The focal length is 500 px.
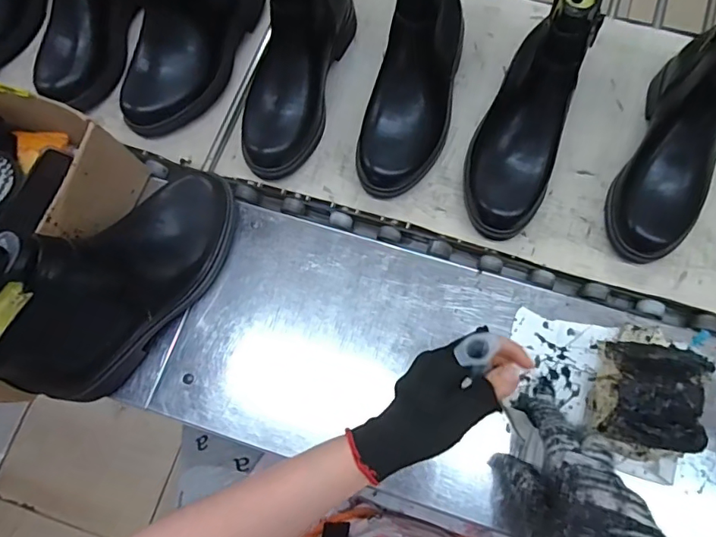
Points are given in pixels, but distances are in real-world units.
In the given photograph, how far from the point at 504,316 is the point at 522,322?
18mm

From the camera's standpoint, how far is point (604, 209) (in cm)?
53.4

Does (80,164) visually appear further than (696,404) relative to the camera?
Yes

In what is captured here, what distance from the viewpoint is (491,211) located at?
0.517 metres

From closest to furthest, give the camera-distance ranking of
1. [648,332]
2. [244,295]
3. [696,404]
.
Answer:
[696,404], [648,332], [244,295]

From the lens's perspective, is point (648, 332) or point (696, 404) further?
point (648, 332)

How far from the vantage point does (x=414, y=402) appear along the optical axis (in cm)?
37.7

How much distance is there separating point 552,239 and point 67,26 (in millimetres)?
594

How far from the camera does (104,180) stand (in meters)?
0.500

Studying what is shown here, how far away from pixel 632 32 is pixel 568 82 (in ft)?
0.706

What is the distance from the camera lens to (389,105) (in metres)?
0.538

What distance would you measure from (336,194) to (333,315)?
14.6 cm

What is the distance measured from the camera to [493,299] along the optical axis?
1.626 ft

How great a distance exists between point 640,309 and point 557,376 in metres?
0.130

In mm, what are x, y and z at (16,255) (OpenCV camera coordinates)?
(-241, -9, 372)

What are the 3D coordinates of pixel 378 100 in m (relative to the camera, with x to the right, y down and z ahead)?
(0.023, -0.181, 0.541)

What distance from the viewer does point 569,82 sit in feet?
1.526

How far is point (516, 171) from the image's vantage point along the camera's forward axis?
50.6cm

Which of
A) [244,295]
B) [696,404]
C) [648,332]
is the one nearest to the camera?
[696,404]

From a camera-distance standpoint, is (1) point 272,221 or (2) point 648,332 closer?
(2) point 648,332

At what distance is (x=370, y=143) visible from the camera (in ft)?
1.798

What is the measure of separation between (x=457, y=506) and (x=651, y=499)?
0.601 feet

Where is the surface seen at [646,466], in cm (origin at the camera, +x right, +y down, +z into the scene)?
(26.0, 17.8, 43.5)
